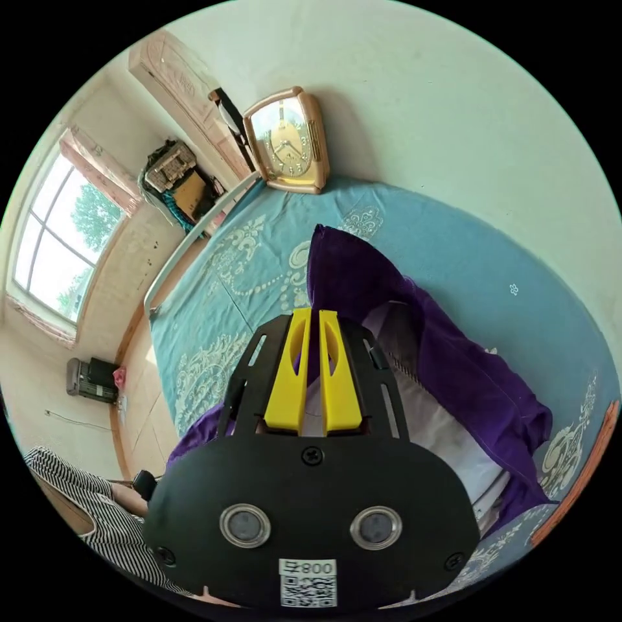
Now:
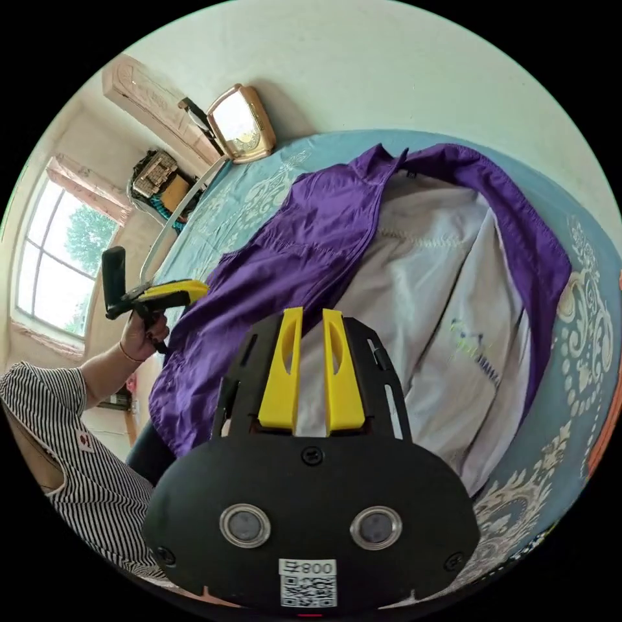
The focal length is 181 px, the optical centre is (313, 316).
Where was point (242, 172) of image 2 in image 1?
[279, 206]
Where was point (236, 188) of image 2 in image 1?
[273, 231]
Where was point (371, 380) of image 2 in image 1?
on the gripper
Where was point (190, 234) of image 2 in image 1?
[208, 273]
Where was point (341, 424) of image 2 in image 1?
on the gripper
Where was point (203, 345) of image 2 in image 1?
hidden
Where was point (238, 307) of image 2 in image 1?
hidden
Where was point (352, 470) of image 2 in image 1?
on the gripper
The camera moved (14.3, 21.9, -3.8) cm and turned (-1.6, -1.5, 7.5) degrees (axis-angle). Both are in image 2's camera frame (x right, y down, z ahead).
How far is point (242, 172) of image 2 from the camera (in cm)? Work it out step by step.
In image 1: (279, 206)
Lens distortion: too large to triangulate
Estimated depth ≈ 57.8 cm
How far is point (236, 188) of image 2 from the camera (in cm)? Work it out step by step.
In image 1: (273, 231)
Lens distortion: too large to triangulate
Estimated depth ≈ 53.8 cm
